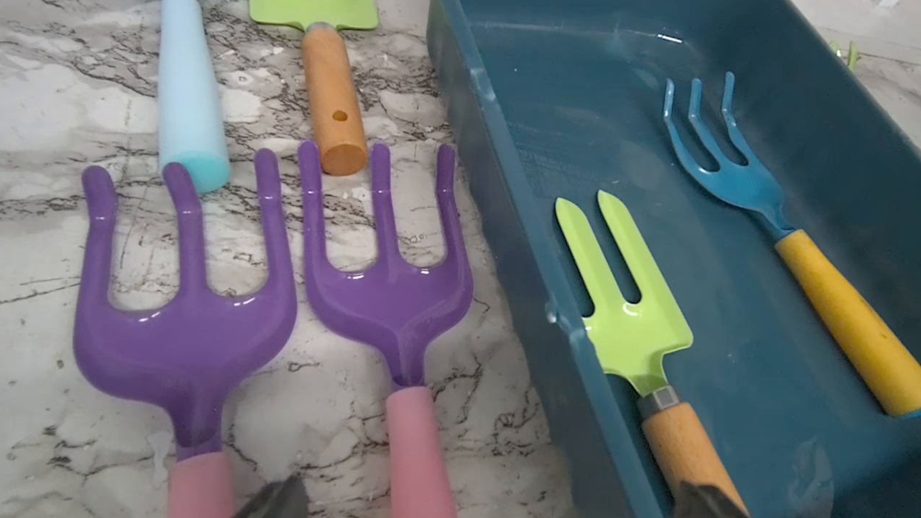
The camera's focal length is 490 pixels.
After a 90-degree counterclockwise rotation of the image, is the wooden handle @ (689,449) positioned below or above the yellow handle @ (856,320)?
below

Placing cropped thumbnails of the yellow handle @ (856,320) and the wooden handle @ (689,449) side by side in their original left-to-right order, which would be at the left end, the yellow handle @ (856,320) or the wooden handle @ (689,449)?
the wooden handle

